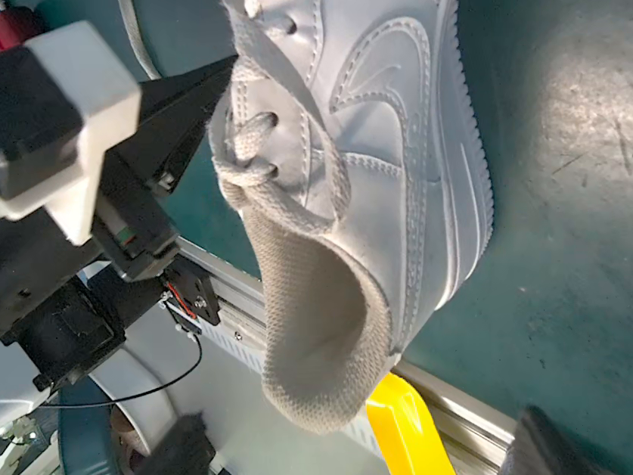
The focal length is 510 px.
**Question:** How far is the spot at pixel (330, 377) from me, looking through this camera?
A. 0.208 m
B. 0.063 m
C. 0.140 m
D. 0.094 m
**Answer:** A

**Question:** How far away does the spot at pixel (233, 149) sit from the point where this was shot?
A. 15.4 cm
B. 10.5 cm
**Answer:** A

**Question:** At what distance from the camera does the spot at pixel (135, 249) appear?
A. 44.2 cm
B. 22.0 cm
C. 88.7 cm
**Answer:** B

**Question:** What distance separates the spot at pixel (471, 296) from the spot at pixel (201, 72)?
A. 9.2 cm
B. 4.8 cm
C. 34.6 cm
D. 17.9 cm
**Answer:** D

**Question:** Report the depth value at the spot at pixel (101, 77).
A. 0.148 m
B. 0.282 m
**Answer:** A

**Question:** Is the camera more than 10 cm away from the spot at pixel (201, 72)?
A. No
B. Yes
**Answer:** B

